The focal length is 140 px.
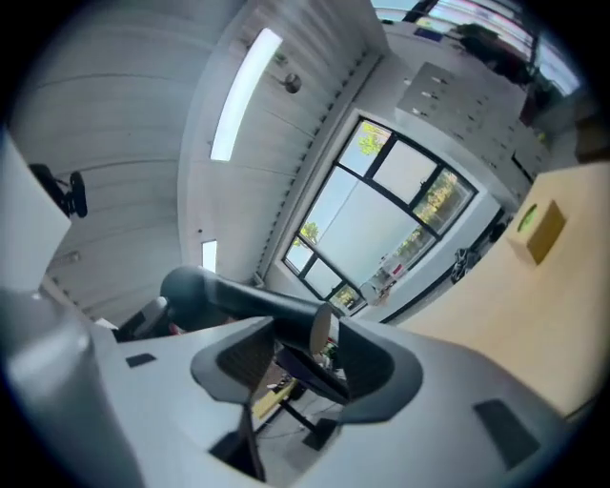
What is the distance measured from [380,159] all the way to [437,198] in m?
1.03

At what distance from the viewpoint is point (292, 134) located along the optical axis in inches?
67.50

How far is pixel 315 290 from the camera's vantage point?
3363 mm

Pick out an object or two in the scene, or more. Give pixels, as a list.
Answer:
- yellow box (541, 228)

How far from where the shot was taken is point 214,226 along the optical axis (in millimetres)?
1895

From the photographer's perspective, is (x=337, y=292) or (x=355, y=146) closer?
(x=355, y=146)

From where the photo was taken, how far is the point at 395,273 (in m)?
2.01

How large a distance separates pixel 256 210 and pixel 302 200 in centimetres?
85.4

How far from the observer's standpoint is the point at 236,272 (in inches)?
124.41

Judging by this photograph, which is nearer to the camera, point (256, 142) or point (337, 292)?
point (256, 142)

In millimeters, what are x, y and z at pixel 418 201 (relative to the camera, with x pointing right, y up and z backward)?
(1638, 677, -1744)

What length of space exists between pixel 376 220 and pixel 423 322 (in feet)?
6.55

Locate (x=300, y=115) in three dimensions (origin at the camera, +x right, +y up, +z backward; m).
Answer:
(-0.091, 1.801, -1.550)

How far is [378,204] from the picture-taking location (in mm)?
2112

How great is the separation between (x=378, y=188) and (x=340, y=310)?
2.63 meters

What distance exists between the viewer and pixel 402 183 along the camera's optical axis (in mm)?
1823

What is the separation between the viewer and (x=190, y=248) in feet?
5.79

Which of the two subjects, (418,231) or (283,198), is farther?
(283,198)
